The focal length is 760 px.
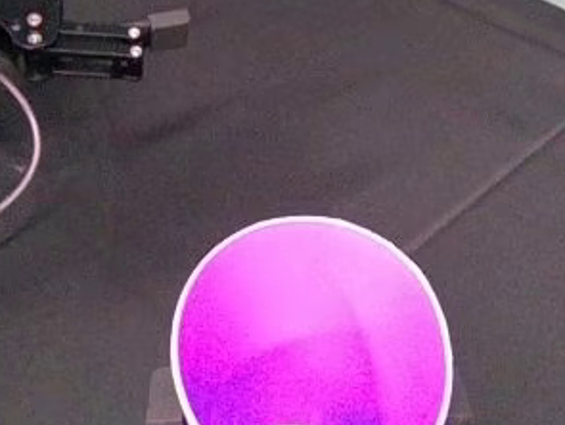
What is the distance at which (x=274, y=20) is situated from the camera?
0.51 meters

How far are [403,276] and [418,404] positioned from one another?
2.9 cm

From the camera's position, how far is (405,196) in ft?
1.31

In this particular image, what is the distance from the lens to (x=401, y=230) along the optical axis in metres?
0.38

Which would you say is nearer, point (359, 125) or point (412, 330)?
point (412, 330)

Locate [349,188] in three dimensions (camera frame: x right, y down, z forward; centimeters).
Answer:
(3.5, -1.3, 40.2)

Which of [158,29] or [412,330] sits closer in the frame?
[412,330]

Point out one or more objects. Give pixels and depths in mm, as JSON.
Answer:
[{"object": "purple cup", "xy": [311, 380], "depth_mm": 202}]

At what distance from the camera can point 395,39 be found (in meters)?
0.49

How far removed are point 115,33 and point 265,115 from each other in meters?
0.14

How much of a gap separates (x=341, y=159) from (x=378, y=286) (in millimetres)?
244

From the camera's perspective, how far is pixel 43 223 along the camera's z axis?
387 millimetres

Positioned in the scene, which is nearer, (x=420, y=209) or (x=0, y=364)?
(x=0, y=364)

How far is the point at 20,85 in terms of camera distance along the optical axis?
1.516 feet

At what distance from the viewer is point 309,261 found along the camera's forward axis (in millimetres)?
180

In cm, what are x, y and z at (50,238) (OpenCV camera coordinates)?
(-11.8, 1.3, 38.1)

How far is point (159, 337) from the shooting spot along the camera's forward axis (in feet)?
1.12

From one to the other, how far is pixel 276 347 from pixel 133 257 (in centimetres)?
19.3
